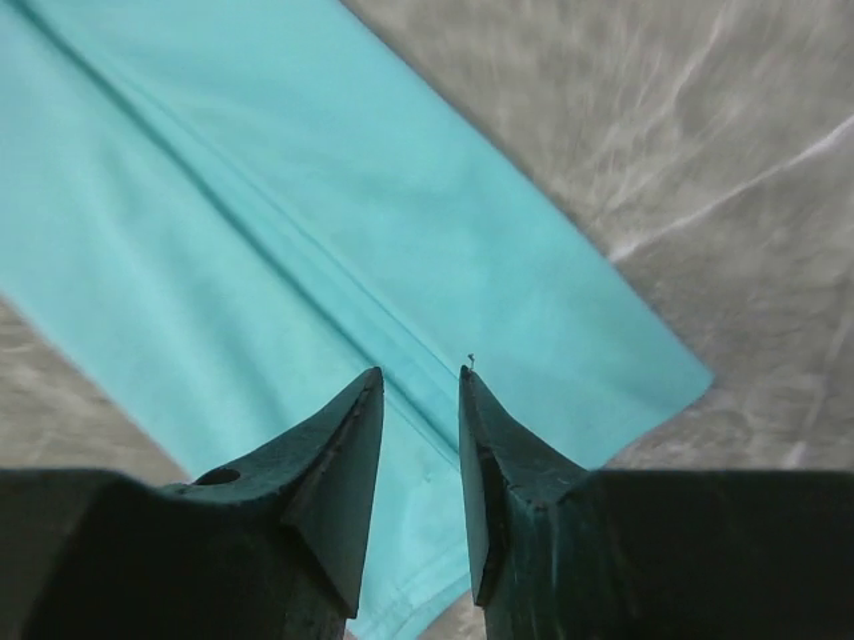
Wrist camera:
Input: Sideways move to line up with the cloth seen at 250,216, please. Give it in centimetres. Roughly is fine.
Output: 9 to the left
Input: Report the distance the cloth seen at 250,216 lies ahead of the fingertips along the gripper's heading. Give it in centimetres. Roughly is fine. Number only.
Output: 12
